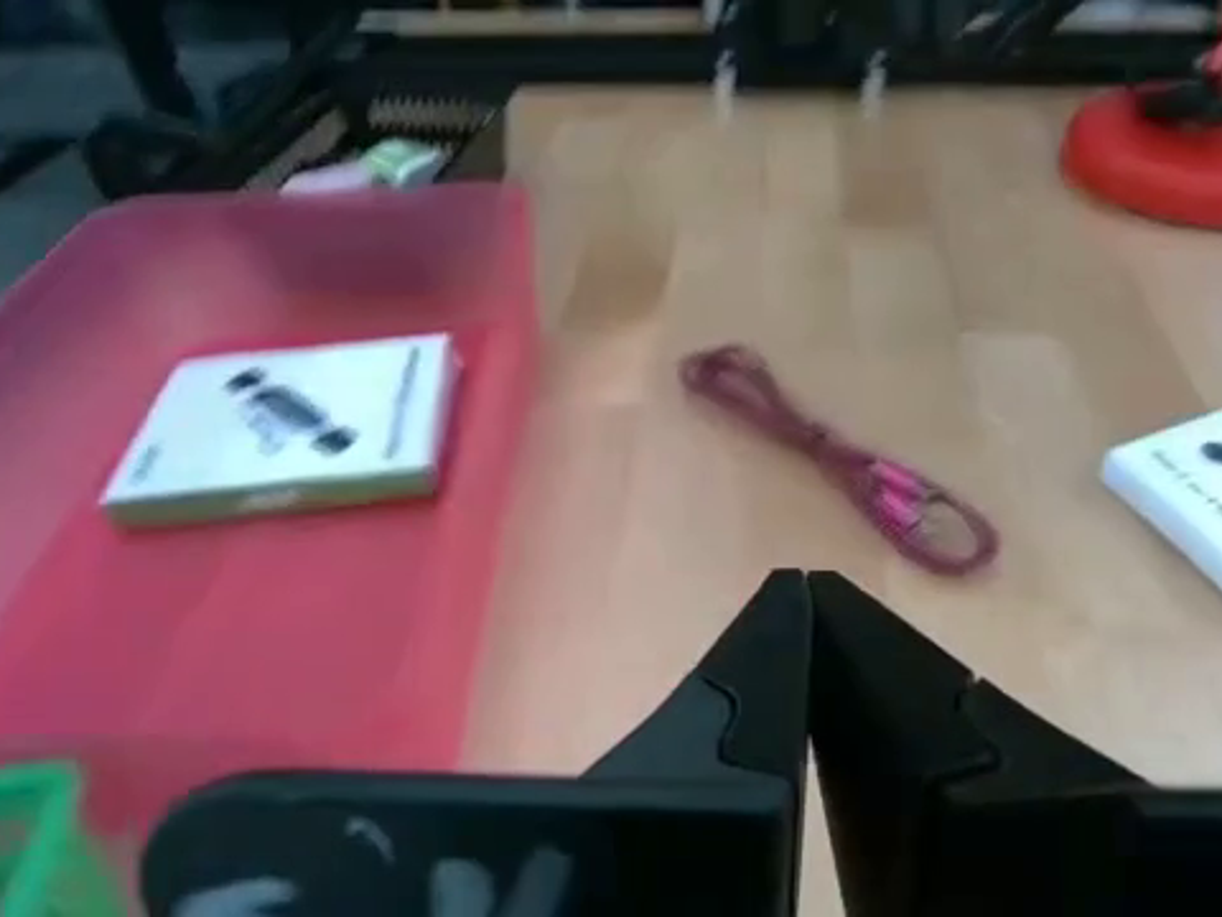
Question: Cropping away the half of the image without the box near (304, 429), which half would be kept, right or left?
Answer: left

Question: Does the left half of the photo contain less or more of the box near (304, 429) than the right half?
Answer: more

